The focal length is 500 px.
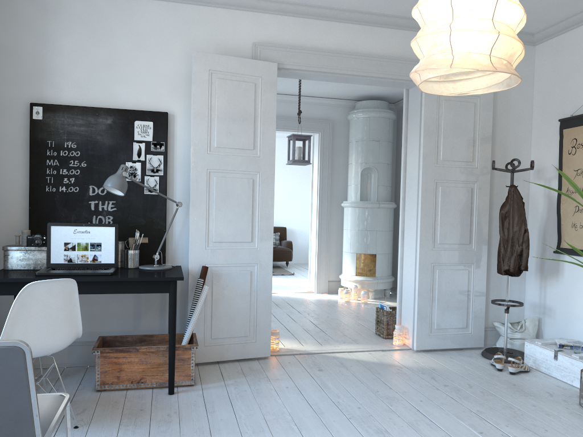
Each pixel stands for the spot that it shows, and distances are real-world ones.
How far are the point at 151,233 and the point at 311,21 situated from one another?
6.97 feet

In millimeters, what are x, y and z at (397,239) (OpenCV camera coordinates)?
(1575, 171, 7486)

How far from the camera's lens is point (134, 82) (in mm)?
3783

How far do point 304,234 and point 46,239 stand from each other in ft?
27.3

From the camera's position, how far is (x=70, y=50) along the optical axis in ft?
12.0

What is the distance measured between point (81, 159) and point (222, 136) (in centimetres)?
103

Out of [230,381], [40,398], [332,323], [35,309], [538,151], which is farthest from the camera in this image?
[332,323]

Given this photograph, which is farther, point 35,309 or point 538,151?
point 538,151

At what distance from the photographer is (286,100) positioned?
23.3ft

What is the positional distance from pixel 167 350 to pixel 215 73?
204 cm

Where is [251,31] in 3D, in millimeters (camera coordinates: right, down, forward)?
(-312, -1551, 3978)

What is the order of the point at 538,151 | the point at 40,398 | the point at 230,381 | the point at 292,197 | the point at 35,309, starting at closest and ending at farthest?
1. the point at 40,398
2. the point at 35,309
3. the point at 230,381
4. the point at 538,151
5. the point at 292,197

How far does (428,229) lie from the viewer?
432 cm

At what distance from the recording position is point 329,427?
279 centimetres

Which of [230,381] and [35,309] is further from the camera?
[230,381]

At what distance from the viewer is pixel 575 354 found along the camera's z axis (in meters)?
3.59

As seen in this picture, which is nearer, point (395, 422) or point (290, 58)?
point (395, 422)

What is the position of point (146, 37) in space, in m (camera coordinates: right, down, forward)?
(-1.09, -1.43, 3.79)

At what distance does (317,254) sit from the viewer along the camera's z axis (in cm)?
730

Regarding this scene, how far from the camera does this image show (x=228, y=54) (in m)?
3.94

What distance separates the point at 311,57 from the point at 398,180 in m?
3.76

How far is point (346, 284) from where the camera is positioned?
705cm

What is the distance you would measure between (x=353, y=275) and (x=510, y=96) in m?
3.23
